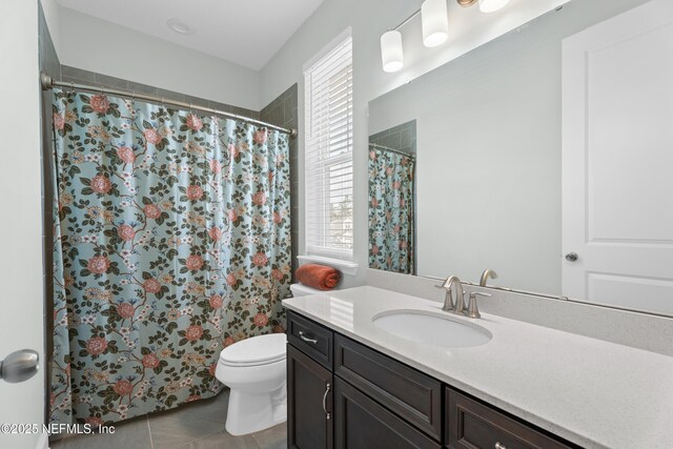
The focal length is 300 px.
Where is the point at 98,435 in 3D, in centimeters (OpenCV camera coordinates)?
(-136, 121, 172)

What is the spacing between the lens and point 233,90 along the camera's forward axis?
2.86 meters

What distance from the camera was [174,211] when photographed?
6.42ft

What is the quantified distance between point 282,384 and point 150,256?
1136 millimetres

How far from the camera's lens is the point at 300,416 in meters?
1.33

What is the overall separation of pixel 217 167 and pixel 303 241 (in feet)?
2.72

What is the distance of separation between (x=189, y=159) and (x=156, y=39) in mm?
1240

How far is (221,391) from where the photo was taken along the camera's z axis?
219cm

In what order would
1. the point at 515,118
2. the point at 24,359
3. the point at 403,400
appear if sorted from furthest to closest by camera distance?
the point at 515,118 → the point at 403,400 → the point at 24,359

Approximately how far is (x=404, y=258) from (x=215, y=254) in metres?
1.32

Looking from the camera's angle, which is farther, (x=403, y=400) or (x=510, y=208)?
(x=510, y=208)

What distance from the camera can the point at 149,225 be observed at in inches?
74.4

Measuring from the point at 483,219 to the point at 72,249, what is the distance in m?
2.12

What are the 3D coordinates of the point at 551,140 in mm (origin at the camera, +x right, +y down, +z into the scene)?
(716, -280, 1002)

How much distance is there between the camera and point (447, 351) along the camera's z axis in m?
0.83

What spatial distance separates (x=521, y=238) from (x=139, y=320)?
211 centimetres

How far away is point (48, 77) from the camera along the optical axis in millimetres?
1538

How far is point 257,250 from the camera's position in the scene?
2316 millimetres

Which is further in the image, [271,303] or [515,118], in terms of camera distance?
[271,303]

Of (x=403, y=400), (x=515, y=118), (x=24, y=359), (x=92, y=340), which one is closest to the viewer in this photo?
(x=24, y=359)

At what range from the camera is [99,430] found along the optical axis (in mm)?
1750

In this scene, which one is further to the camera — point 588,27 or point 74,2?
point 74,2

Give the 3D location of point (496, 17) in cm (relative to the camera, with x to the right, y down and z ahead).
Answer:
(61, -79, 114)
